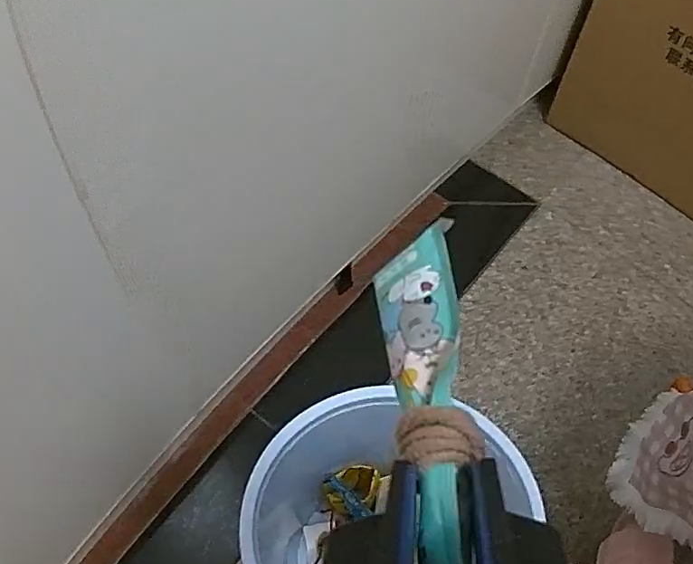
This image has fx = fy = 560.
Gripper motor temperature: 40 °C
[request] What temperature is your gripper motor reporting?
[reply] 40 °C
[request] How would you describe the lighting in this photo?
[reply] Dim indoor lighting
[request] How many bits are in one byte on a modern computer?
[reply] Eight bits
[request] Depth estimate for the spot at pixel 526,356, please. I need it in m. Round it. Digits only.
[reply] 0.78
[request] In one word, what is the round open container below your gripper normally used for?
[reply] Trash
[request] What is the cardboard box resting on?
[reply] The cardboard box is resting on the speckled floor.
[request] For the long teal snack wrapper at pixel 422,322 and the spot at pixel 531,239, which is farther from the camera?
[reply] spot at pixel 531,239
